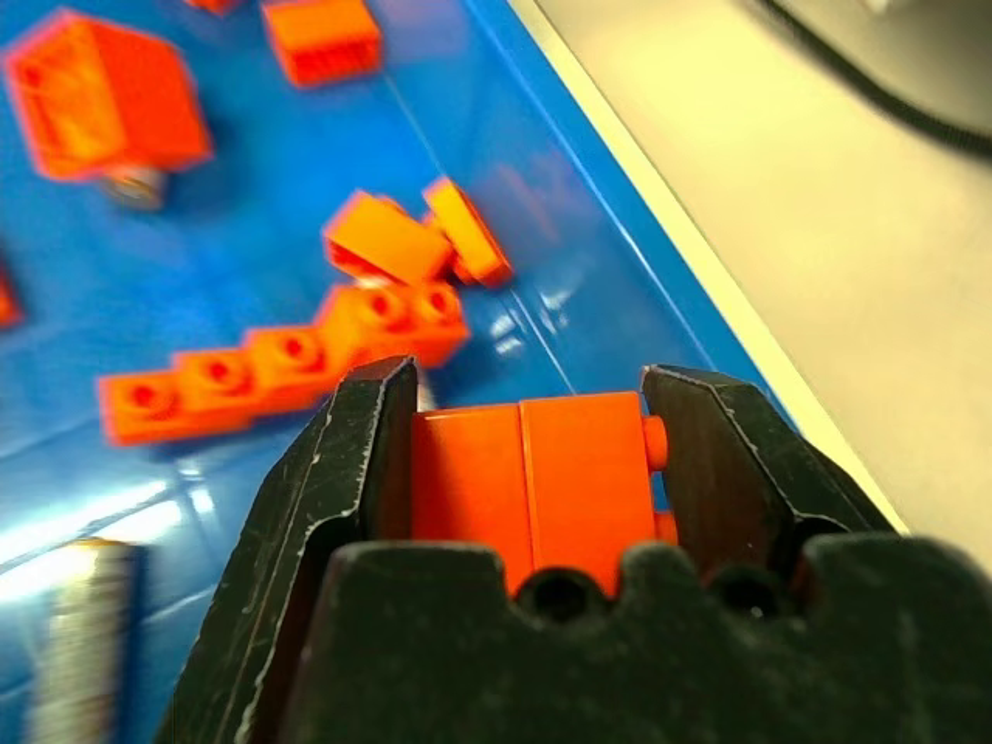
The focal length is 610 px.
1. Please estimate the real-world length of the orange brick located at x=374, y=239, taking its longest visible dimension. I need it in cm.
Probably 3.3 centimetres.
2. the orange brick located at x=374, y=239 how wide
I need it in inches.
Just about 0.8 inches.
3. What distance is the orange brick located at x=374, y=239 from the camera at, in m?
I'd estimate 0.168 metres.
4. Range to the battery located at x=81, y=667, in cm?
It's about 12.9 centimetres away.
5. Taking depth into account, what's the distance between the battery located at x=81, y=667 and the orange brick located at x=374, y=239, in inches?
Estimated: 4.8 inches.
